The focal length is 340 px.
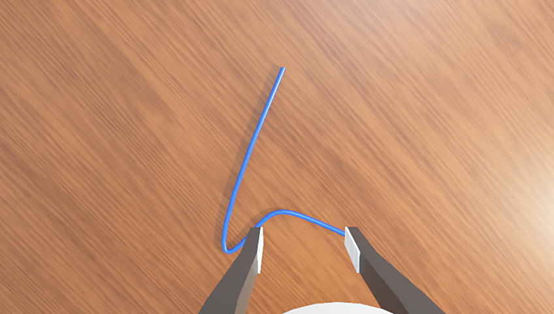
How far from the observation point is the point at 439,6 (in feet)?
0.787

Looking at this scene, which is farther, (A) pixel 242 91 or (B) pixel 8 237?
(B) pixel 8 237

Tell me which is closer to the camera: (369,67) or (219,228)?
(369,67)

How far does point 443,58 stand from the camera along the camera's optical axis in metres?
0.245

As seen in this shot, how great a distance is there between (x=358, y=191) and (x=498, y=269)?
13.0 centimetres

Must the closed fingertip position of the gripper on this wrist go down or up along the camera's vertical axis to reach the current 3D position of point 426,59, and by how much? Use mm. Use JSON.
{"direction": "up", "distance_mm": 111}

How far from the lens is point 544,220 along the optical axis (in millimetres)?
262

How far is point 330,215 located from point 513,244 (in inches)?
5.73

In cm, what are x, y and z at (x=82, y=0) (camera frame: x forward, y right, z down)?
(25.1, -14.4, -11.6)

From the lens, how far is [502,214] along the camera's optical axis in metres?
0.263

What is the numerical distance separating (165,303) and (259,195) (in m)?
0.126

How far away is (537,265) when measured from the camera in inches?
10.56

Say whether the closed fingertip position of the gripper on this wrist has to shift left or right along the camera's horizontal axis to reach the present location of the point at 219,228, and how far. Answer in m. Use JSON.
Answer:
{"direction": "left", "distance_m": 0.061}

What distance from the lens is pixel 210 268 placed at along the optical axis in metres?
0.282

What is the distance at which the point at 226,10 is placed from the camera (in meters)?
0.247

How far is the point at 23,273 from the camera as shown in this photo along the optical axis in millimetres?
291

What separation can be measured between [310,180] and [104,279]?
7.69 inches

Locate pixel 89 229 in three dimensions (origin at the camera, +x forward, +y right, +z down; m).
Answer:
(0.281, -0.156, 0.060)

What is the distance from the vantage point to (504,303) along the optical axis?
27.5 cm

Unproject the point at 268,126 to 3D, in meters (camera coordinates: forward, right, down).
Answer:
(0.260, -0.006, -0.023)

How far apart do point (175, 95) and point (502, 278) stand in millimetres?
297

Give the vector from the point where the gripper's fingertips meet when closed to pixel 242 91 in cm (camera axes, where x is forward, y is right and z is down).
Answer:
(8.3, -4.0, -9.0)

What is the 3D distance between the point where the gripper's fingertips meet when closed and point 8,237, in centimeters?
26.7

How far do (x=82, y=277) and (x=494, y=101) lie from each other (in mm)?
359
